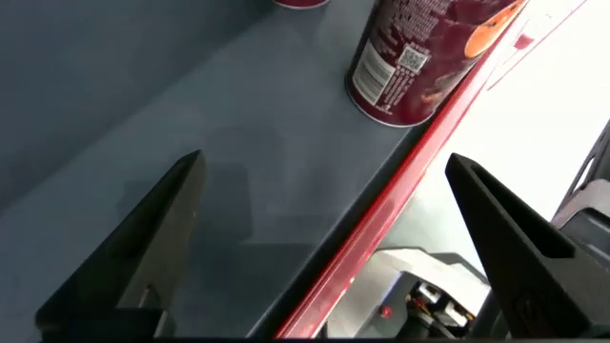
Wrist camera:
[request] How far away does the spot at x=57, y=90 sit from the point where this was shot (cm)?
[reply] ~18.6 cm
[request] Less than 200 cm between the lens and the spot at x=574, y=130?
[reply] Yes
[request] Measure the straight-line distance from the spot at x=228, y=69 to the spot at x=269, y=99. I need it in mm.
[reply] ~36 mm
